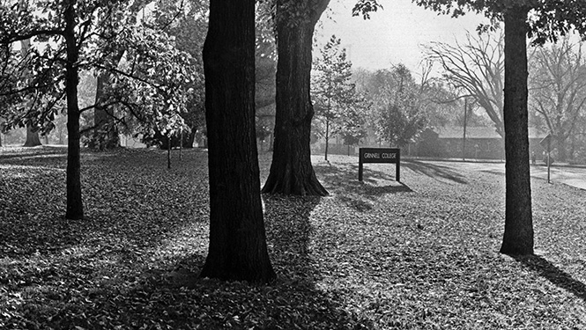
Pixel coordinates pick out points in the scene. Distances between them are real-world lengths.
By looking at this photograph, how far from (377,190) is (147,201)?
8.92 meters

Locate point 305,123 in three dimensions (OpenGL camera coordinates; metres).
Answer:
(0.34, 1.14, -15.12)

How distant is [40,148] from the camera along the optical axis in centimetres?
2745

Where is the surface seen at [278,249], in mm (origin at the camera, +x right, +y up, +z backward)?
(-251, -1419, -9219)

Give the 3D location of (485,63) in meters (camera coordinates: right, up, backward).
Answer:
(20.25, 10.68, -57.94)

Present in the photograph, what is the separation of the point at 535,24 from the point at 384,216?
18.2ft

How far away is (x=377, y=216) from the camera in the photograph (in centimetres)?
1351

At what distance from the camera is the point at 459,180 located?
2811cm

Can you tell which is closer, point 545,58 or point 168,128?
point 168,128

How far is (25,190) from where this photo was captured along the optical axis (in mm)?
11836

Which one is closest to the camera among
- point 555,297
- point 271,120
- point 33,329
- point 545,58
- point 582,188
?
point 33,329

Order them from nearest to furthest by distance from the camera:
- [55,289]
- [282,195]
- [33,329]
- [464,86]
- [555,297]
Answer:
[33,329], [55,289], [555,297], [282,195], [464,86]

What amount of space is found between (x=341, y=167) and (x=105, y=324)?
21.7 metres

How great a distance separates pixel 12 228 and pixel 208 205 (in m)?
4.87

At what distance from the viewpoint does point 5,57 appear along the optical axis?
936 centimetres

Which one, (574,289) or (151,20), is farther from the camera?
(151,20)

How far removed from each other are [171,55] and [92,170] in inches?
303

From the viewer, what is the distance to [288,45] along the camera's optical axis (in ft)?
49.6

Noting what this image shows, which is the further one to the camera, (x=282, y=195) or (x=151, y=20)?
(x=282, y=195)

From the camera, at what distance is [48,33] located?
9.19 metres

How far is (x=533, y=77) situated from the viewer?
67.1 meters

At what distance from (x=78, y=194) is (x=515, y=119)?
801 cm

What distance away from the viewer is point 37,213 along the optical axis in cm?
986
